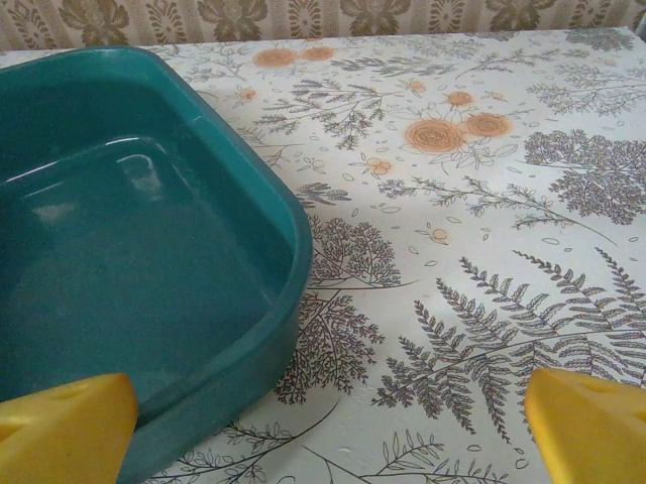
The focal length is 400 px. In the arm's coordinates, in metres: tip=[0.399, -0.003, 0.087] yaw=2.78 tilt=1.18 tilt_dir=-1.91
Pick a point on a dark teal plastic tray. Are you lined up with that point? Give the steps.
Dark teal plastic tray: pixel (155, 247)
Spot straight below the gripper: (339, 467)
Offset right in the image: about -0.096 m
Offset up in the image: about 0.108 m
Image right, in the arm's axes = (cos(yaw), sin(yaw)) = (cos(2.78), sin(2.78)) = (-0.935, 0.354)
Image up, in the arm's axes = (-sin(yaw), cos(yaw)) = (-0.354, -0.935)
Move = offset right * image right + offset up * image up = -0.096 * (-0.935, 0.354) + 0.108 * (-0.354, -0.935) = (0.052, -0.135) m
Target = tip + move = (0.399, -0.003) + (0.052, -0.135) = (0.451, -0.138) m
Length of the move = sqrt(0.052^2 + (-0.135)^2) = 0.145 m
Lined up (within 0.02 m)? 0.145 >= 0.02, so no
